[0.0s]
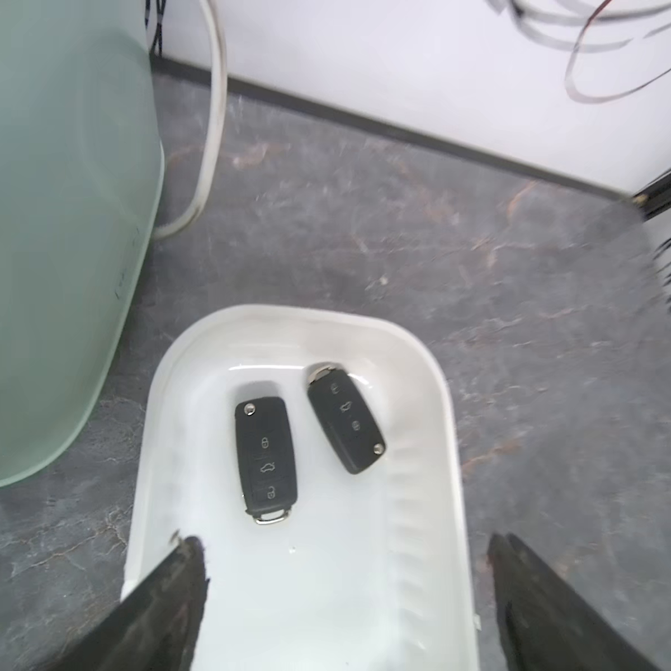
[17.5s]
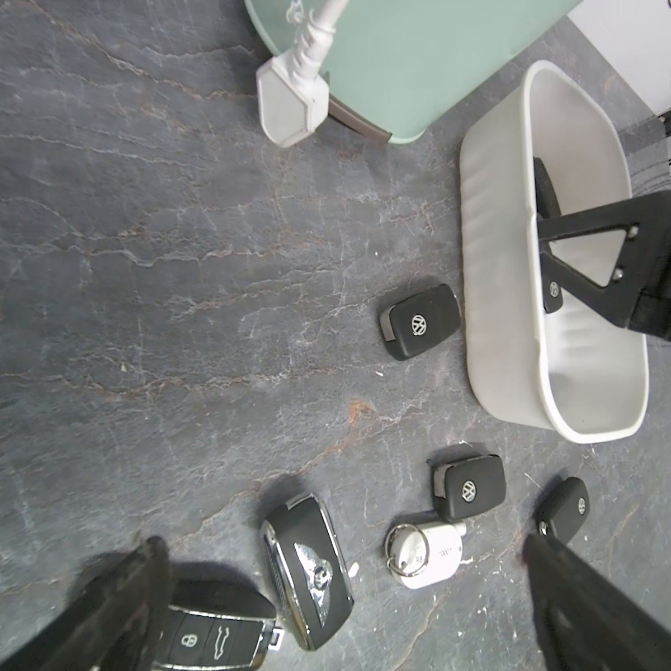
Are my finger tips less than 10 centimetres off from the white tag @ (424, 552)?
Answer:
nope
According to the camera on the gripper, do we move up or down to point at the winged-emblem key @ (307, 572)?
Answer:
down
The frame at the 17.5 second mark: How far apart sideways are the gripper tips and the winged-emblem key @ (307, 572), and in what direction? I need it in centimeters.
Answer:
1.8 left
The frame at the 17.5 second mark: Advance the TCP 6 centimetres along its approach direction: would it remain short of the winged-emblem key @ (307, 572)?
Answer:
nope
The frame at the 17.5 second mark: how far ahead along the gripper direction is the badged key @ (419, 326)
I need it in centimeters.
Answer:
14.9
